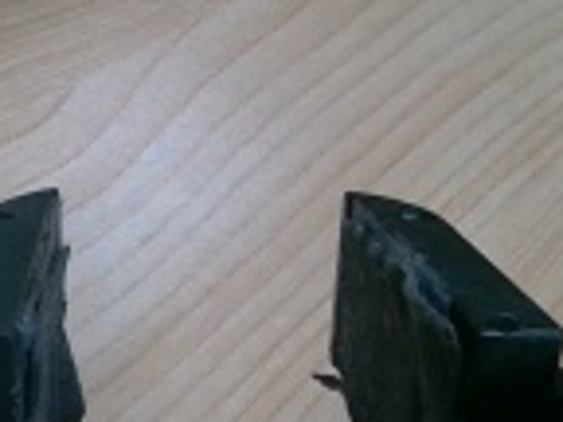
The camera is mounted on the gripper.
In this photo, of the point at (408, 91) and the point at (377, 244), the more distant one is the point at (408, 91).
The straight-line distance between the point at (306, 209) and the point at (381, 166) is 1.0 inches.
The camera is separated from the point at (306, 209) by 7.4 inches.
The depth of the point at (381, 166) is 8.1 inches.
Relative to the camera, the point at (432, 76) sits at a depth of 9.1 inches.
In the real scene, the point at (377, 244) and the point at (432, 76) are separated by 5.6 inches, point to point.
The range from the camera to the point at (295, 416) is 6.4 inches.
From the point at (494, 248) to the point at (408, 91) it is 1.8 inches.
